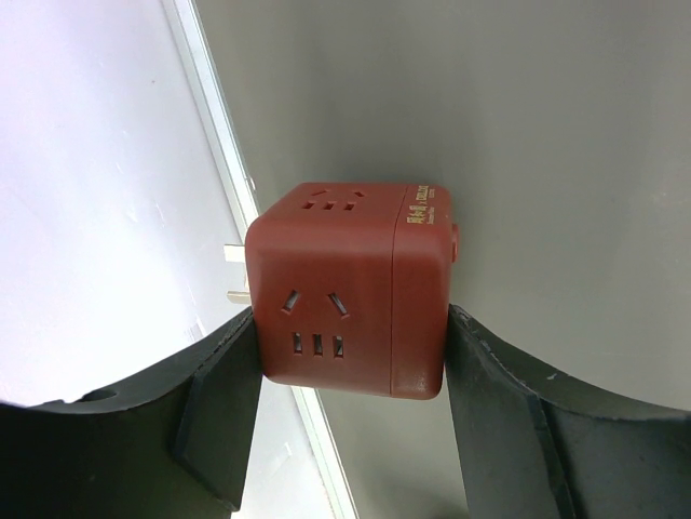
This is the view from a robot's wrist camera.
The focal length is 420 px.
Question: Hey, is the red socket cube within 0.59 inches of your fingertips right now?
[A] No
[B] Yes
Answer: A

